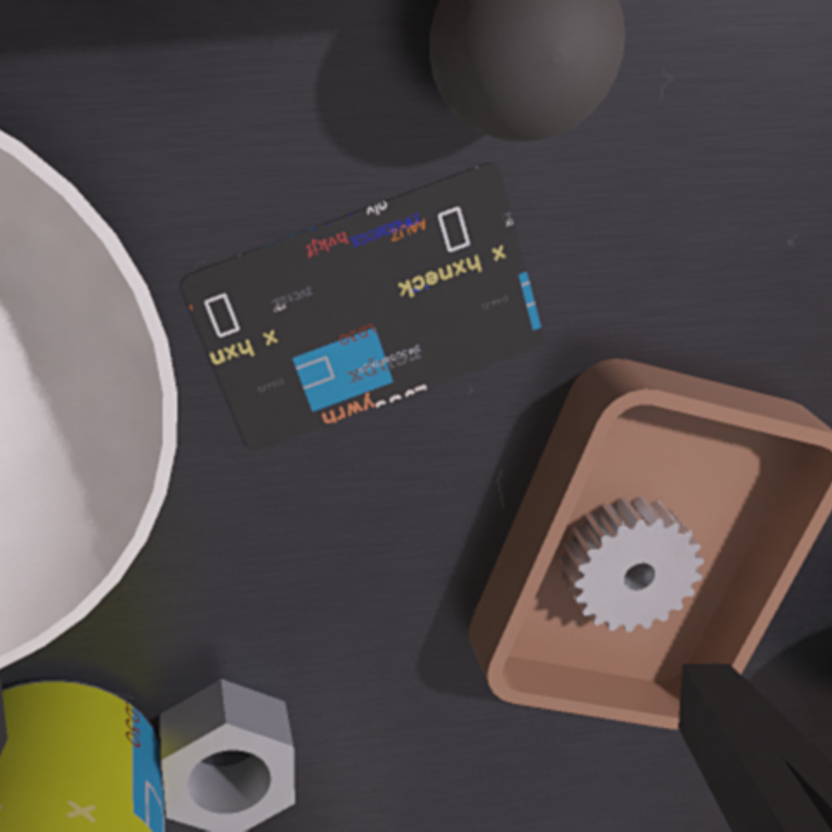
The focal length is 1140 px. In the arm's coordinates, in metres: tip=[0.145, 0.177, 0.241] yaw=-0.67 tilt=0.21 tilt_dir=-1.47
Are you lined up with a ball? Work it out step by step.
Ball: pixel (526, 63)
Going straight down, the gripper lands at: (209, 189)
Offset right in the picture ≈ 0.066 m
Offset up in the picture ≈ 0.032 m
Picture right, in the arm's axes = (cos(yaw), sin(yaw)) = (cos(-0.67), sin(-0.67)) = (0.784, -0.621)
Picture up, in the arm's axes = (-sin(yaw), cos(yaw)) = (0.621, 0.784)
Move = offset right · picture right + offset up · picture up = 0.066 · (0.784, -0.621) + 0.032 · (0.621, 0.784) = (0.072, -0.016) m
Goal = tip + move = (0.145, 0.177) + (0.072, -0.016) = (0.217, 0.161) m
Distance to move = √(0.072² + (-0.016)²) = 0.074 m
Lined up (within 0.02 m)? 0.074 ≥ 0.02, so no
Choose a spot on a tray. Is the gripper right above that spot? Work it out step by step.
Tray: pixel (708, 487)
Going straight down, the gripper lands at: (209, 189)
Offset right in the picture ≈ 0.140 m
Offset up in the picture ≈ -0.100 m
Picture right, in the arm's axes = (cos(yaw), sin(yaw)) = (cos(-0.67), sin(-0.67)) = (0.784, -0.621)
Picture up, in the arm's axes = (-sin(yaw), cos(yaw)) = (0.621, 0.784)
Move = offset right · picture right + offset up · picture up = 0.140 · (0.784, -0.621) + (-0.100) · (0.621, 0.784) = (0.048, -0.165) m
Goal = tip + move = (0.145, 0.177) + (0.048, -0.165) = (0.193, 0.012) m
Distance to move = √(0.048² + (-0.165)²) = 0.172 m
Lined up (within 0.02 m)? 0.172 ≥ 0.02, so no
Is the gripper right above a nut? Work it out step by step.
Nut: pixel (231, 786)
Going straight down, the gripper lands at: (209, 189)
Offset right in the picture ≈ -0.008 m
Offset up in the picture ≈ -0.185 m
Picture right, in the arm's axes = (cos(yaw), sin(yaw)) = (cos(-0.67), sin(-0.67)) = (0.784, -0.621)
Picture up, in the arm's axes = (-sin(yaw), cos(yaw)) = (0.621, 0.784)
Move = offset right · picture right + offset up · picture up = -0.008 · (0.784, -0.621) + (-0.185) · (0.621, 0.784) = (-0.121, -0.140) m
Goal = tip + move = (0.145, 0.177) + (-0.121, -0.140) = (0.024, 0.037) m
Distance to move = √((-0.121)² + (-0.140)²) = 0.185 m
Lined up (within 0.02 m)? 0.185 ≥ 0.02, so no
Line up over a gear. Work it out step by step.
Gear: pixel (631, 564)
Going straight down, the gripper lands at: (209, 189)
Offset right in the picture ≈ 0.112 m
Offset up in the picture ≈ -0.114 m
Picture right, in the arm's axes = (cos(yaw), sin(yaw)) = (cos(-0.67), sin(-0.67)) = (0.784, -0.621)
Picture up, in the arm's axes = (-sin(yaw), cos(yaw)) = (0.621, 0.784)
Move = offset right · picture right + offset up · picture up = 0.112 · (0.784, -0.621) + (-0.114) · (0.621, 0.784) = (0.017, -0.159) m
Goal = tip + move = (0.145, 0.177) + (0.017, -0.159) = (0.162, 0.018) m
Distance to move = √(0.017² + (-0.159)²) = 0.160 m
Lined up to begin with (within 0.02 m)? 0.160 ≥ 0.02, so no
